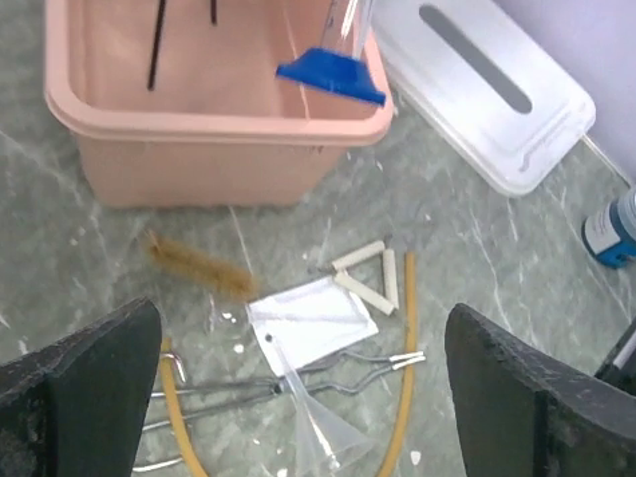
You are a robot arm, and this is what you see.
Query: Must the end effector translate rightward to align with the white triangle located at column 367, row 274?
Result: Yes
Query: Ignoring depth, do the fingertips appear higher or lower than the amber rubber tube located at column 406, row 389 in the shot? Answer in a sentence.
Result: In the shot, the fingertips appear higher than the amber rubber tube located at column 406, row 389.
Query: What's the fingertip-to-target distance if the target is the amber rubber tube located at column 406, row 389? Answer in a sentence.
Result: The distance separating the amber rubber tube located at column 406, row 389 from the fingertips is 33.5 cm.
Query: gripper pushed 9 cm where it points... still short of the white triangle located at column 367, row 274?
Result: Yes
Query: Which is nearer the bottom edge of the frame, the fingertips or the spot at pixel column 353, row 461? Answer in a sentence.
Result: The spot at pixel column 353, row 461 is closer to the bottom edge than the fingertips.
